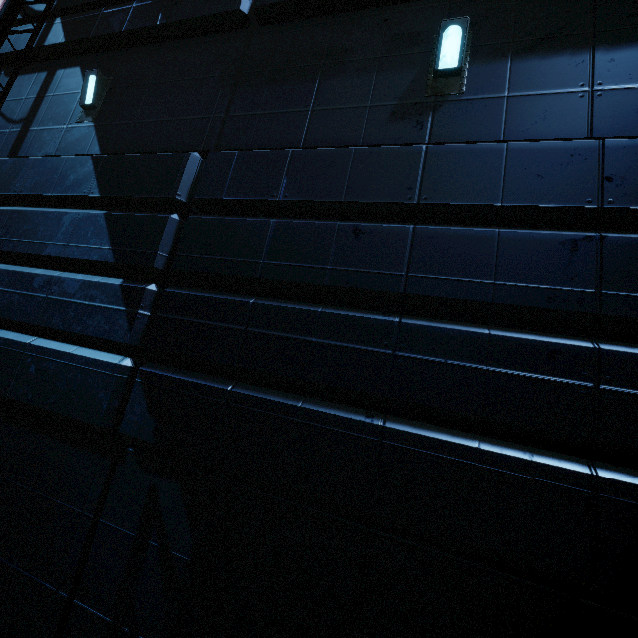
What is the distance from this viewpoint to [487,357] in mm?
2629

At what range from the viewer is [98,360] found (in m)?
3.70

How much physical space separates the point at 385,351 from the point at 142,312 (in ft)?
9.32

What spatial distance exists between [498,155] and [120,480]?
16.8 feet

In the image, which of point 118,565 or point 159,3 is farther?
point 159,3

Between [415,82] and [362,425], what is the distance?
13.0 feet

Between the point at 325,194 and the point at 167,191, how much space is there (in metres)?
2.14

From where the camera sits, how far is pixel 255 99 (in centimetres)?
444

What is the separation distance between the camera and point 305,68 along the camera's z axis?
171 inches

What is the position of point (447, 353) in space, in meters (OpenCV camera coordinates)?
(1.09, 0.29, 2.72)

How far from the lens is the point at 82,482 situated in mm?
3572

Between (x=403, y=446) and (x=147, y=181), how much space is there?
14.6 ft

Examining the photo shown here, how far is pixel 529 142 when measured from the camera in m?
3.02

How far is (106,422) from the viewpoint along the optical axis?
11.4 ft

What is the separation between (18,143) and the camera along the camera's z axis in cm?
574

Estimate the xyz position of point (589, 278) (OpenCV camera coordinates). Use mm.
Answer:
(2192, -327, 2584)

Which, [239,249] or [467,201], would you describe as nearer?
[467,201]

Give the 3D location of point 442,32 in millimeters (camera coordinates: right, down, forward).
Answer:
(1447, -3369, 3750)

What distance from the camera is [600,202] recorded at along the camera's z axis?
2711 mm

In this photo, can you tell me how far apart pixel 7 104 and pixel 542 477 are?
33.2 ft

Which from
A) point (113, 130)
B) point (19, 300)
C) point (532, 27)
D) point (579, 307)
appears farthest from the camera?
point (113, 130)

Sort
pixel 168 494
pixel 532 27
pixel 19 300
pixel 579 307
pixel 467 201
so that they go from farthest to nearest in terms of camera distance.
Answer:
pixel 19 300 → pixel 532 27 → pixel 168 494 → pixel 467 201 → pixel 579 307

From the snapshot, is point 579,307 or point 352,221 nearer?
point 579,307
